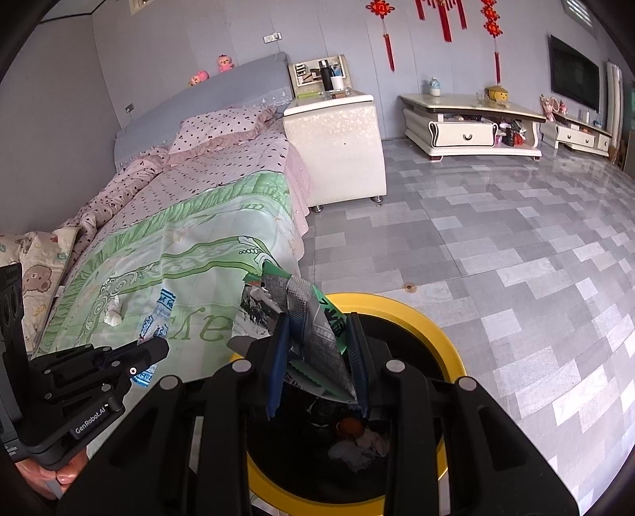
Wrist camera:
delta depth point (345, 253) vs the foil packet seen at (314, 330)? No need to be exact.
Answer:
by 39 inches
Camera-to-bin seen at (445, 337) range? No need to be exact.
Answer:
It's 9 inches away.
What is the depth value of point (278, 259)? No need to be exact.
Answer:
Somewhere near 22 inches.
What is the true 3D distance from the foil packet seen at (314, 330) to point (142, 103)? No need to be exact.
Answer:
About 117 inches, straight-line.
